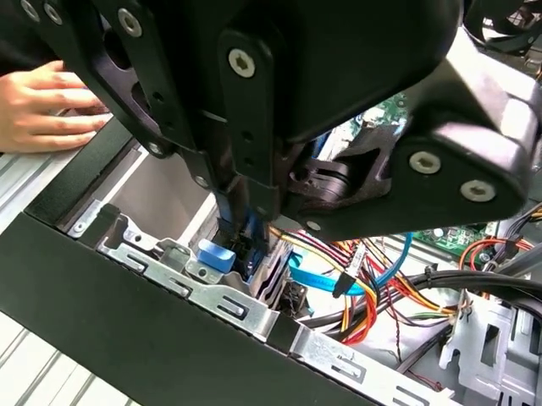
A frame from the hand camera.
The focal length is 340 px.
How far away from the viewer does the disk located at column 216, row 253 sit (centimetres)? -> 14.6
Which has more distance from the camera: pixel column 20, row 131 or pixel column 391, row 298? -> pixel column 20, row 131
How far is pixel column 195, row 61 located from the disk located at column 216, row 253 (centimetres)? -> 8.8
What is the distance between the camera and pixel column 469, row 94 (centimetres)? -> 6.4
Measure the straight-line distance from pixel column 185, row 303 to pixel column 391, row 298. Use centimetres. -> 16.3
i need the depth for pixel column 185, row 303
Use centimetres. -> 12.5
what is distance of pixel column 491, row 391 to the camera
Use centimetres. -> 20.3
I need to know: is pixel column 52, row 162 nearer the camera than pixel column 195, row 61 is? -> no
